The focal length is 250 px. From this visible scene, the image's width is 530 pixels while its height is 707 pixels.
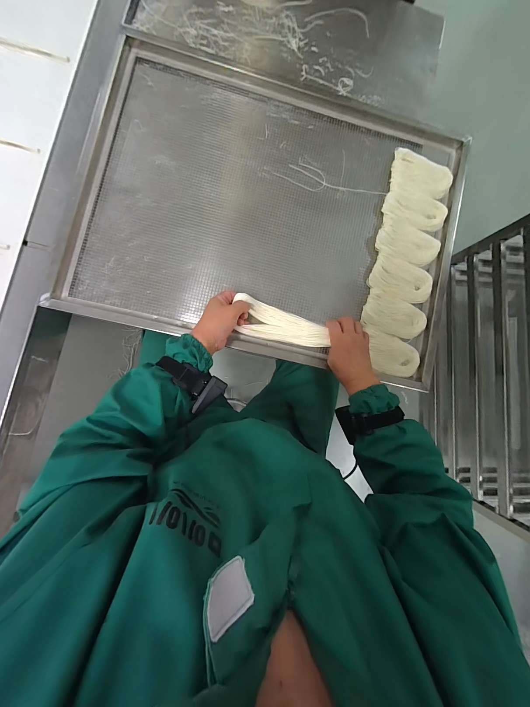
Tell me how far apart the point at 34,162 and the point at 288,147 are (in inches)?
20.16

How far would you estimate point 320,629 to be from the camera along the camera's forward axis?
0.594ft

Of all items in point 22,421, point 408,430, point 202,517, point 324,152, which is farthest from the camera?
point 324,152

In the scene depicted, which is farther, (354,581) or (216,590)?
(354,581)

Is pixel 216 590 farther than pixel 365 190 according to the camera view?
No

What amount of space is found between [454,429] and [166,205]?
1133mm

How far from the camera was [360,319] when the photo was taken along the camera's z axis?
0.554 metres

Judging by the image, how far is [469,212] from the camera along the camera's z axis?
170.5cm

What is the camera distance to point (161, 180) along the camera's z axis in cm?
53.9

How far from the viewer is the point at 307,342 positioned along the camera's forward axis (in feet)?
1.701

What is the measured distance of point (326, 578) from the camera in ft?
0.710

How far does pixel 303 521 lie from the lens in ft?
0.869

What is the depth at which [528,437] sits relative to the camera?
0.690m

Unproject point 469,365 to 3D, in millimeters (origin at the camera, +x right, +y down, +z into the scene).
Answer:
(695, 42, 856)

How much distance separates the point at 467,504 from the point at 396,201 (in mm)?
585

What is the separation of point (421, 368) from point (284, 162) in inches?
21.54

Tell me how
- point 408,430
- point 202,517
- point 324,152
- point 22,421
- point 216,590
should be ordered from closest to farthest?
point 216,590
point 202,517
point 408,430
point 22,421
point 324,152

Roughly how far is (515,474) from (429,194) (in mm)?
807

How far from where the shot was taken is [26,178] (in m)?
0.484

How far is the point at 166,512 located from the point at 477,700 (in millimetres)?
223

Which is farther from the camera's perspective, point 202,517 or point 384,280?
point 384,280

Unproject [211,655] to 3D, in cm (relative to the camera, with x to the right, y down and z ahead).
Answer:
(-2.6, 14.5, 12.1)

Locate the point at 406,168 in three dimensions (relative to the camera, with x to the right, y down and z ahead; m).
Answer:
(0.314, -0.411, 0.561)
